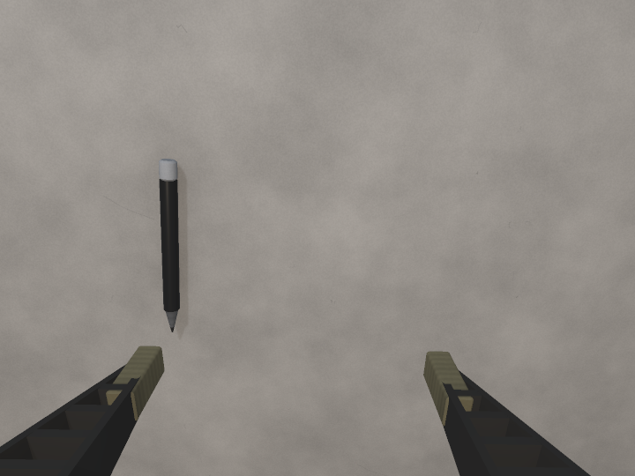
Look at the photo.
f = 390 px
At what distance from the camera does the pen at pixel (169, 237) appear (cm)? A rough figure will do. Digits only.
20
Tell which is farther away: point (372, 270) or point (495, 36).
point (372, 270)
distance from camera to point (132, 175) (cm)? A rough figure will do. Digits only.
19
Point (619, 11) or point (157, 425): which one is nearer the camera?
point (619, 11)
